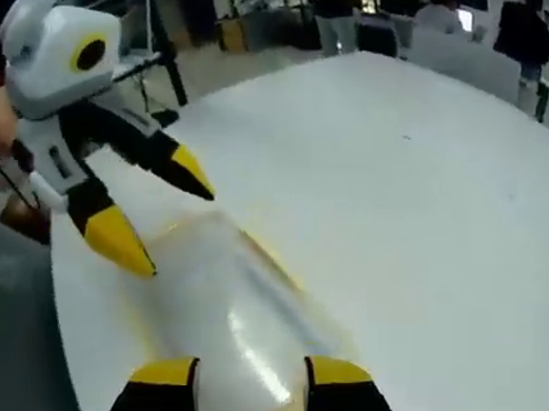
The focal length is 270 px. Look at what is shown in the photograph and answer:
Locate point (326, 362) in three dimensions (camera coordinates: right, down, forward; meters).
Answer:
(0.022, 0.061, 0.093)

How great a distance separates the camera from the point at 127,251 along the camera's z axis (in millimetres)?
135

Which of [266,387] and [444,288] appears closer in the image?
[266,387]

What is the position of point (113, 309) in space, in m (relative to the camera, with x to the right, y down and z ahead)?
(-0.175, 0.112, 0.243)

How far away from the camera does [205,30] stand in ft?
13.254

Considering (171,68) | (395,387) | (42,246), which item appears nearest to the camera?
(395,387)

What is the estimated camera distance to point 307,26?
12.502ft

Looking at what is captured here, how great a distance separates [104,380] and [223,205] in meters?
0.253

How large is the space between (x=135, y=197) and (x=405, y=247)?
1.244 feet

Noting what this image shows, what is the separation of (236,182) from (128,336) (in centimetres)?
24.3

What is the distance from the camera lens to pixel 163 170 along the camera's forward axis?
0.633ft

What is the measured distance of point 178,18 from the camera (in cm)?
371.5

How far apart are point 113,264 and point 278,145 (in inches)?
12.09

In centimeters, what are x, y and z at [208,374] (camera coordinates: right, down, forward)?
(-5.4, 14.4, 19.4)

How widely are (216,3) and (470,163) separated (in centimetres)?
503.7

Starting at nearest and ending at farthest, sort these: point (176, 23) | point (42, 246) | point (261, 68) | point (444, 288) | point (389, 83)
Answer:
point (444, 288) < point (42, 246) < point (389, 83) < point (261, 68) < point (176, 23)

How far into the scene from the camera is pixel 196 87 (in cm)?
295.6

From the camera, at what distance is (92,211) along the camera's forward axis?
0.420 feet

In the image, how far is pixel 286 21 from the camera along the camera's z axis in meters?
3.810

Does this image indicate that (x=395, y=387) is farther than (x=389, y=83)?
No

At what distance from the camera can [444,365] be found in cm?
17.4

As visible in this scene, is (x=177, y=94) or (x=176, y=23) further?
(x=176, y=23)

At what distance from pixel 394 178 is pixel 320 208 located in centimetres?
12.4
